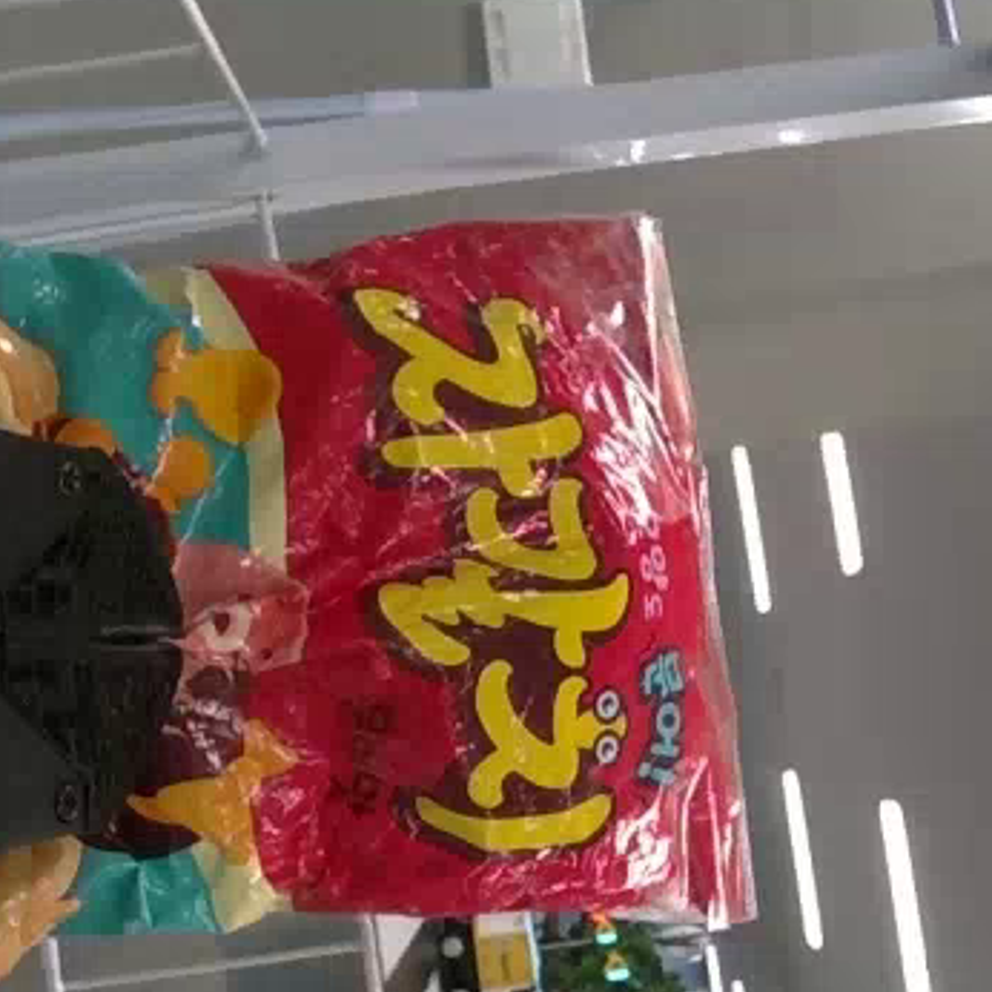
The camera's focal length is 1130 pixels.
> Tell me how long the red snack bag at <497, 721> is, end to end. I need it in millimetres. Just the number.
146
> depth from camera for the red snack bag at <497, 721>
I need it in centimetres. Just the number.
21.8
